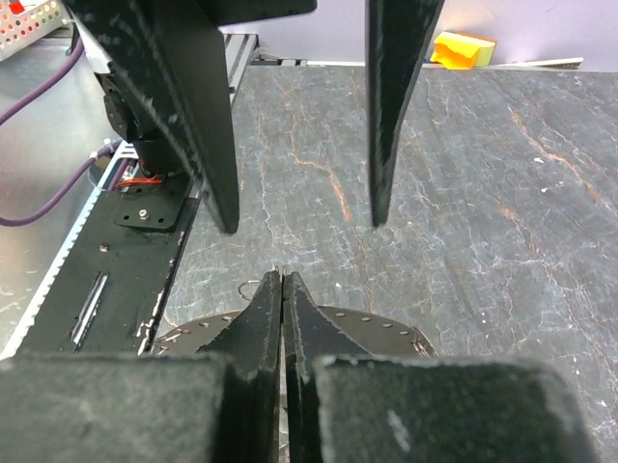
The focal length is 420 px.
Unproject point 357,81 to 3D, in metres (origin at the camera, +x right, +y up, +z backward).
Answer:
(0.068, 0.213, -0.597)

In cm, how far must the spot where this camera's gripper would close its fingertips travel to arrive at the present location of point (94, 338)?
29.7

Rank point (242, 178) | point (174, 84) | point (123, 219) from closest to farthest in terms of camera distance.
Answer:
point (174, 84)
point (123, 219)
point (242, 178)

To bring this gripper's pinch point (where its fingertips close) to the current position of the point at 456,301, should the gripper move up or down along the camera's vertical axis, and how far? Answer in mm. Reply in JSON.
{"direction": "down", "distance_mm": 46}

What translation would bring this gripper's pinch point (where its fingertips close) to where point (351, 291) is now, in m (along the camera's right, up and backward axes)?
(0.049, -0.039, -0.245)

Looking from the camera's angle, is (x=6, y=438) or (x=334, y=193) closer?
(x=6, y=438)

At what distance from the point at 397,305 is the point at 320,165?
0.20 m

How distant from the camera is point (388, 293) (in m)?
0.39

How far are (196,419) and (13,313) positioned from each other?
45.0 centimetres

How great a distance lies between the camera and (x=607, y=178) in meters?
0.47

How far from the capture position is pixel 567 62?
2.064 feet

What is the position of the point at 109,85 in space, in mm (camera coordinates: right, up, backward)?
(-182, 134, -371)

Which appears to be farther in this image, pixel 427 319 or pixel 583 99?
pixel 583 99

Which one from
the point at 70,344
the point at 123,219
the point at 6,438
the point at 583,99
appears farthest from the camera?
the point at 583,99

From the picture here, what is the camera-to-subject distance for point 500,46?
657mm

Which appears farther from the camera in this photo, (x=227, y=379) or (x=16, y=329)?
(x=16, y=329)

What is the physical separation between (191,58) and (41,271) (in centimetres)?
38.2

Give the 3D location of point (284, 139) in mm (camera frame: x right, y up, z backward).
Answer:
(-32, 116, -526)

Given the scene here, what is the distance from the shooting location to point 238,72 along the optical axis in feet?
2.03

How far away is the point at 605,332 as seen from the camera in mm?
367

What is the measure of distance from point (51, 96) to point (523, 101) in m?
0.66

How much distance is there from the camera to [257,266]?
41.3cm

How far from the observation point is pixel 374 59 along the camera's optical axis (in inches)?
4.23

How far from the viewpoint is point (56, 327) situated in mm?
371

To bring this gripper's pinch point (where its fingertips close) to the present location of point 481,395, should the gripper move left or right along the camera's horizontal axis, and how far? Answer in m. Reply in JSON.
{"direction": "right", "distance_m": 0.023}

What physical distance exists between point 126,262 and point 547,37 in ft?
2.20

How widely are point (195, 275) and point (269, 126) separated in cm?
23.2
